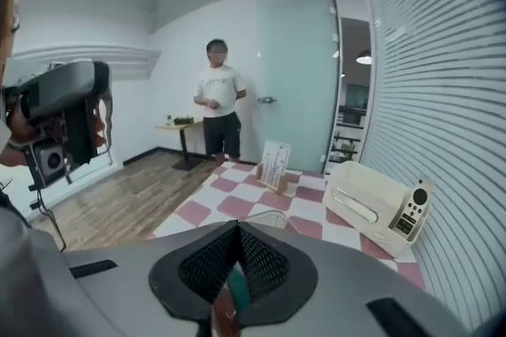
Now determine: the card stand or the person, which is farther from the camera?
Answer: the person
